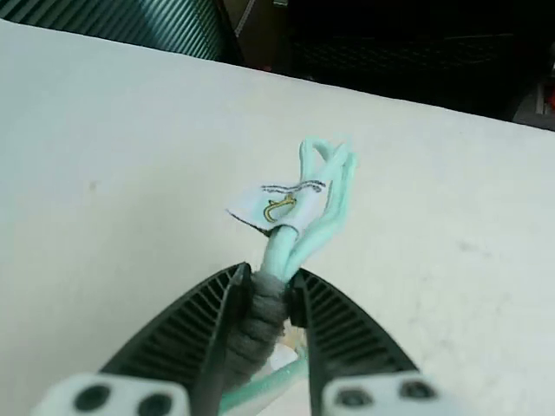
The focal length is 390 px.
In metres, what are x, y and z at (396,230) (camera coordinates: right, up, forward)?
(0.107, -0.022, 0.380)

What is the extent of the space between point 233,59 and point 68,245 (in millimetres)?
1083

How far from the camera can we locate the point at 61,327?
367 mm

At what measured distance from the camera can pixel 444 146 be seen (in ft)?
1.364

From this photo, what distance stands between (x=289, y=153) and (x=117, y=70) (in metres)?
0.262

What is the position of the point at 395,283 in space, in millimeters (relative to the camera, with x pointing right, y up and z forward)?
(100, -69, 358)

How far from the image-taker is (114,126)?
468 mm

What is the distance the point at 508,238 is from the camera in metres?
0.368

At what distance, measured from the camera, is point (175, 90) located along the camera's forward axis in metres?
0.482

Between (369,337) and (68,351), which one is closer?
(369,337)

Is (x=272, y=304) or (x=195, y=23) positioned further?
(x=195, y=23)

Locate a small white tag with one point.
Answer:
(277, 204)

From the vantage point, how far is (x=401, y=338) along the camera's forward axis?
337 millimetres

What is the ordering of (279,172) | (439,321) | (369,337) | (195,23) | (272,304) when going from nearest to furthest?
(369,337) < (272,304) < (439,321) < (279,172) < (195,23)

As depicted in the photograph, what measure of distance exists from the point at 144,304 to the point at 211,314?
0.293 m

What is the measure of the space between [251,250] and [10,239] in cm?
25.8

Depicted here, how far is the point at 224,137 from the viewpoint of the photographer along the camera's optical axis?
44.6 cm

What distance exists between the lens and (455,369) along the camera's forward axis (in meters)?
0.324
